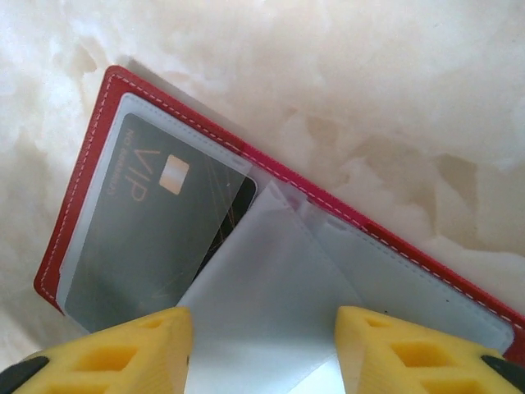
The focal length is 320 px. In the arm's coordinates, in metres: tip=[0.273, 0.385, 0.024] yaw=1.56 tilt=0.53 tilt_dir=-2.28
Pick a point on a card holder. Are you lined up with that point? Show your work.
Card holder: pixel (98, 115)
Going straight down, the gripper lands at: (271, 315)
Gap right in the picture ~ -0.069 m
Gap up in the picture ~ 0.063 m
Picture right, in the arm's axes = (cos(yaw), sin(yaw)) = (cos(1.56), sin(1.56)) = (0.011, 1.000)
Picture up, in the arm's axes = (-sin(yaw), cos(yaw)) = (-1.000, 0.011)
Move = gap right * picture right + gap up * picture up = -0.069 * (0.011, 1.000) + 0.063 * (-1.000, 0.011) = (-0.064, -0.068) m
New position = tip + move = (0.273, 0.385) + (-0.064, -0.068) = (0.209, 0.317) m
Length of the move = sqrt((-0.064)**2 + (-0.068)**2) = 0.093 m
Lined up (within 0.02 m)? 0.093 >= 0.02, so no
